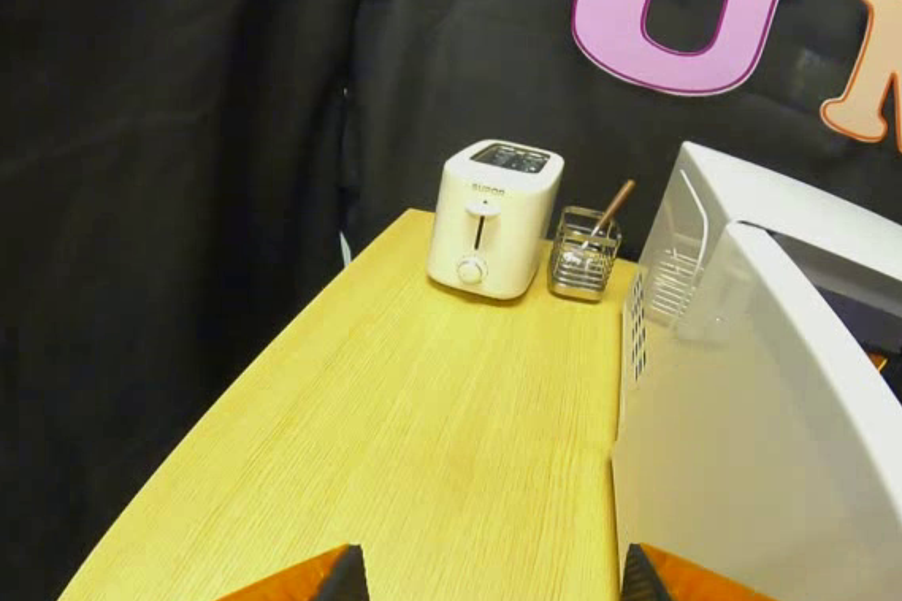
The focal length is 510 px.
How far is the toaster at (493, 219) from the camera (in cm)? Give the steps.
Real span ≈ 12.3 cm
Edges: (436, 206), (546, 231)
Apparent span = √((546 - 436)² + (231 - 206)²) = 113 px
Depth = focal length × real span / apparent span = 510 × 12.3 / 113 = 55.5 cm
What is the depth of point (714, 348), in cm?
26.4
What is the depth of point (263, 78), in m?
0.517
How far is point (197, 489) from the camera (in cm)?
29.2
